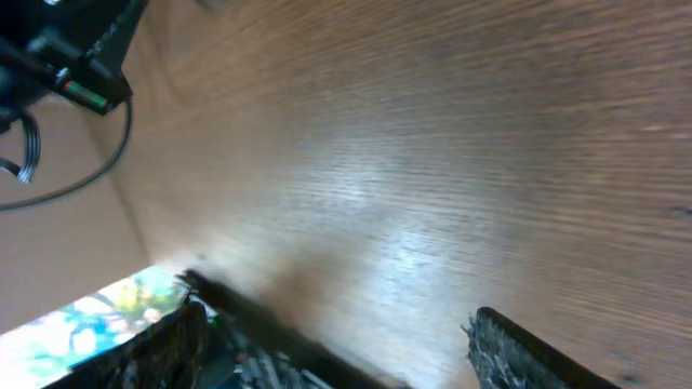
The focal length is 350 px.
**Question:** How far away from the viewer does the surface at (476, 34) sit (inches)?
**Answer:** Its depth is about 4.6in.

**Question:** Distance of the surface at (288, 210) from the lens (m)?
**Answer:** Looks like 0.254m.

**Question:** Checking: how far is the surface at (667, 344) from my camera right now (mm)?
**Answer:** Its depth is about 109mm.

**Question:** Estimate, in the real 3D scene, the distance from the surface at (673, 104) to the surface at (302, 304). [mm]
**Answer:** About 268mm.

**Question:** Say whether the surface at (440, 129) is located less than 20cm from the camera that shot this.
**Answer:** Yep

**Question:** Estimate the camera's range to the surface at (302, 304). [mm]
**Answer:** The camera is 298mm from the surface at (302, 304).

